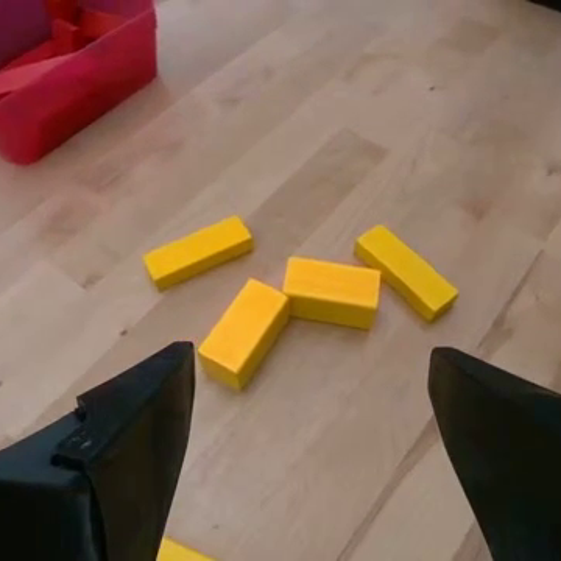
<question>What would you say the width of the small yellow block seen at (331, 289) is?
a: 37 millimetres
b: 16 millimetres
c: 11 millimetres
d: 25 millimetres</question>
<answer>a: 37 millimetres</answer>
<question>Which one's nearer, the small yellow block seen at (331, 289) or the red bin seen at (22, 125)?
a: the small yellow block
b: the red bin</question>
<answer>a: the small yellow block</answer>
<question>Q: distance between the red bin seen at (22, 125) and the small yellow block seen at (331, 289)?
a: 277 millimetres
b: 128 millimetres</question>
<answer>a: 277 millimetres</answer>
